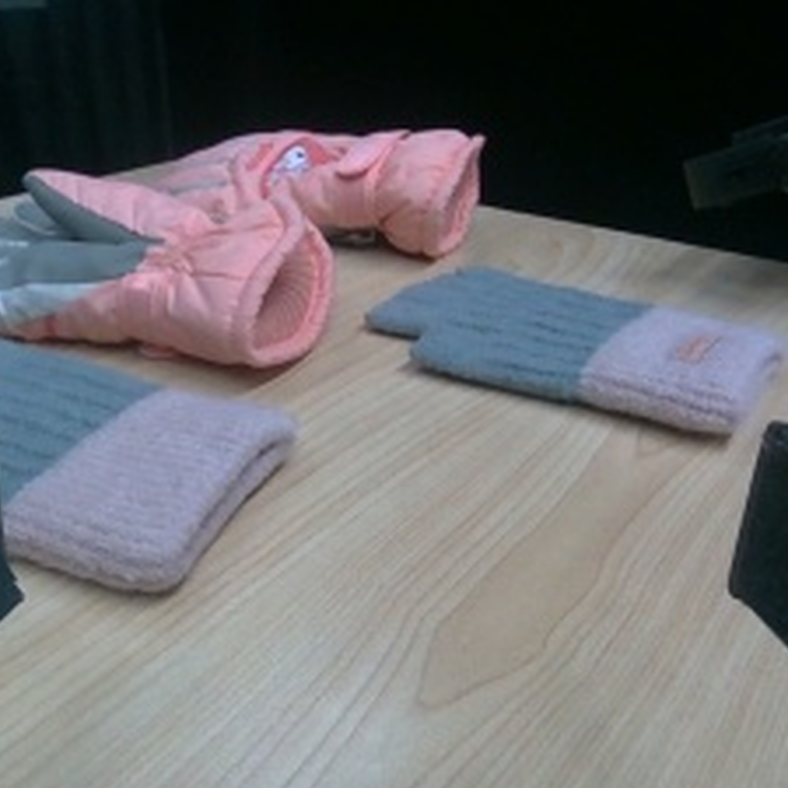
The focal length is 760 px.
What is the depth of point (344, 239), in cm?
44.0
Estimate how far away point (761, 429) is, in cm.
25.6
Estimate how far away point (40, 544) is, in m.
0.198
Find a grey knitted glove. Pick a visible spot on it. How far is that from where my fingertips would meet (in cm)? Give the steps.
Where the fingertips would meet: pixel (366, 464), depth ≈ 11.2 cm
Grey knitted glove: pixel (569, 344), depth ≈ 29.0 cm
Forward = object depth − fingertip depth = 29.0 − 11.2 = 17.8 cm
Right of the fingertips ≈ 9.5 cm
Down from the fingertips ≈ -3.5 cm
Straight-line distance = √(forward² + right² + down²) = √(17.8² + 9.5² + (-3.5)²) = 20.5 cm
